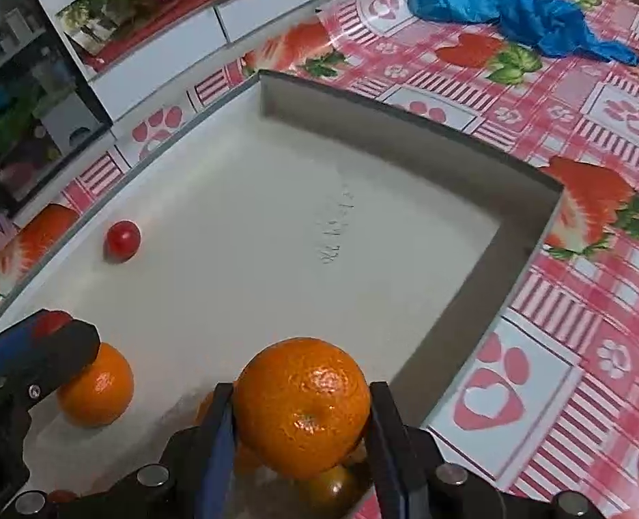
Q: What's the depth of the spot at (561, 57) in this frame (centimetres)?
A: Maybe 29.8 cm.
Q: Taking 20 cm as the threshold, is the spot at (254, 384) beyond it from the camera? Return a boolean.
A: False
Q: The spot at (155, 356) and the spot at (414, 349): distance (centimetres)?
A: Approximately 12.5 cm.
